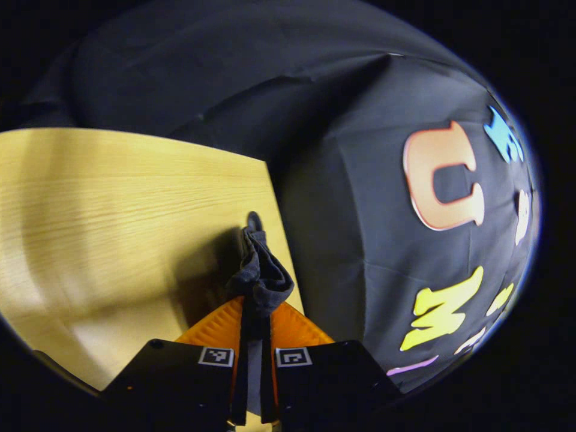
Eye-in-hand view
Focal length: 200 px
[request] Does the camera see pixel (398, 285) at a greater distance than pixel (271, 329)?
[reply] Yes
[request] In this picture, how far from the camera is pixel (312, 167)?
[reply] 447 mm
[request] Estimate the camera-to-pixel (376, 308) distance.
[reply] 436 mm
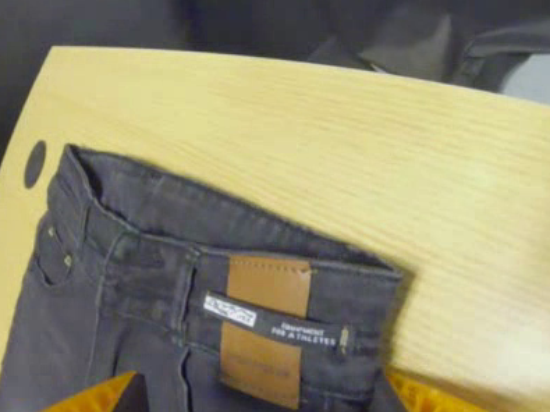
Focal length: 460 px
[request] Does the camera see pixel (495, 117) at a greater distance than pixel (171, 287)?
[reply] No
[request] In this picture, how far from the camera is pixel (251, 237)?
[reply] 192 mm
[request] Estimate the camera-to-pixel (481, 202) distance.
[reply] 141 mm
